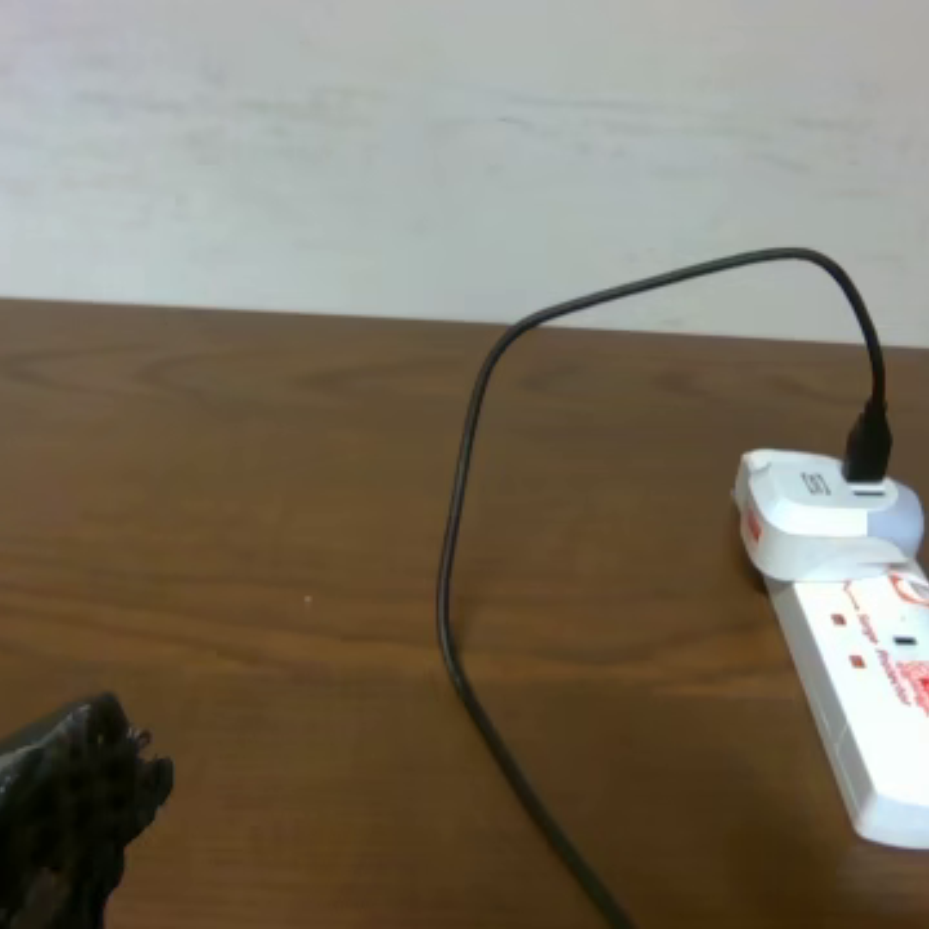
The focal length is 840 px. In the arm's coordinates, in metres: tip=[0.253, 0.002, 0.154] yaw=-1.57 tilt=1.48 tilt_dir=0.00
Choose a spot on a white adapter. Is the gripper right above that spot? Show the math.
White adapter: at (894, 679)
Where the gripper would land: below the image
Offset right in the image ~ 0.128 m
Offset up in the image ~ 0.154 m
Image right, in the arm's axes = (cos(yaw), sin(yaw)) = (cos(-1.57), sin(-1.57)) = (0.001, -1.000)
Image up, in the arm's axes = (-sin(yaw), cos(yaw)) = (1.000, 0.001)
Move = offset right * image right + offset up * image up = 0.128 * (0.001, -1.000) + 0.154 * (1.000, 0.001) = (0.154, -0.128) m
Goal = tip + move = (0.253, 0.002) + (0.154, -0.128) = (0.407, -0.126) m
Distance to move = sqrt(0.154**2 + (-0.128)**2) = 0.200 m
Lined up (within 0.02 m)? 0.200 >= 0.02, so no
